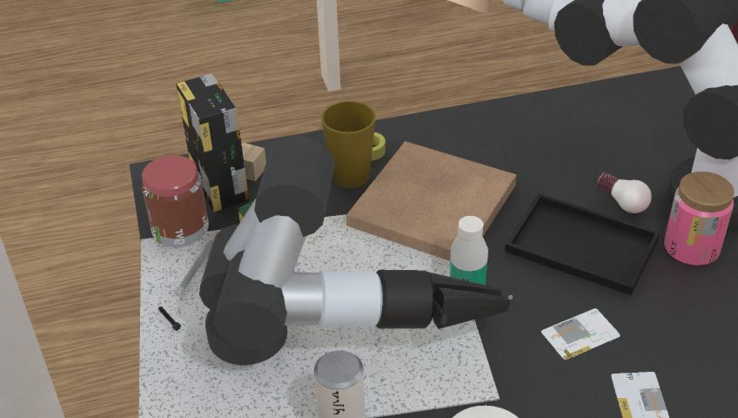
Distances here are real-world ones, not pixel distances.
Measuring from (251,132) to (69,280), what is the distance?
73.0cm

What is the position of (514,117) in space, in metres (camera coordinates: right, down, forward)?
(0.234, -0.147, 1.650)

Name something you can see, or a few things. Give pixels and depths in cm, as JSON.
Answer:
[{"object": "bulb", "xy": [627, 192], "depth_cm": 144.5}]

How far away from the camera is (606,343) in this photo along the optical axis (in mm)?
1291

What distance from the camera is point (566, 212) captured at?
1.471 meters

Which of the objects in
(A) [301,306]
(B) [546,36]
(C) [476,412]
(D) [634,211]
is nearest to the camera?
(A) [301,306]

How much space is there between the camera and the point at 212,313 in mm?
1293

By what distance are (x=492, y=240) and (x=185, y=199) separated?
0.425 metres

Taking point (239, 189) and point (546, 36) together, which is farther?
point (546, 36)

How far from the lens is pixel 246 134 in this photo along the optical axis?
9.971 feet

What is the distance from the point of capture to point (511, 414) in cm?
120.8

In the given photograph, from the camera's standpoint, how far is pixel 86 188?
287.0 centimetres

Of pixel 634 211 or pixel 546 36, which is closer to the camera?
pixel 634 211

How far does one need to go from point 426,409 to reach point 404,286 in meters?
0.164

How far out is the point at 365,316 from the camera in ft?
3.775

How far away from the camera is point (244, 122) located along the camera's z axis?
308.5cm

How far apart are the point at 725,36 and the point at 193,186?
0.729 metres

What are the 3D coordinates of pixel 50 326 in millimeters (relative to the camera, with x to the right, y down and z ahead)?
(-769, 284, 2484)
